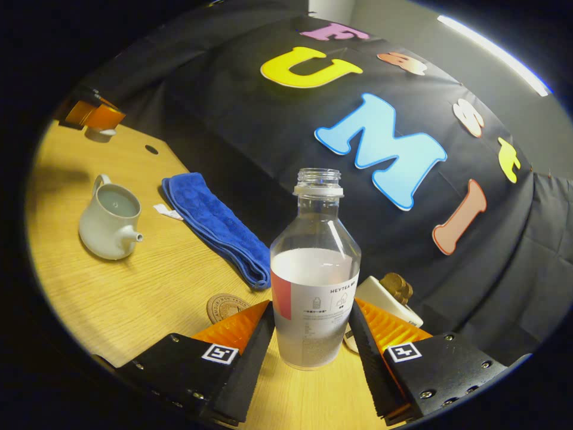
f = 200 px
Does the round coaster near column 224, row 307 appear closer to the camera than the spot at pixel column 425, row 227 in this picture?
yes
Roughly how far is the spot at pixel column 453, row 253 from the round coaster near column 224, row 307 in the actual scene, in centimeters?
about 65.2 centimeters
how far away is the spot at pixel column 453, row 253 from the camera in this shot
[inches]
about 17.0 inches
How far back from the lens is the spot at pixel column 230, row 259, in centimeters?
about 30.7 centimeters
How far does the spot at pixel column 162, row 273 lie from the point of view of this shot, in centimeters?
about 17.6 centimeters
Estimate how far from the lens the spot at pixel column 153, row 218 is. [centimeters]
about 24.7 centimeters
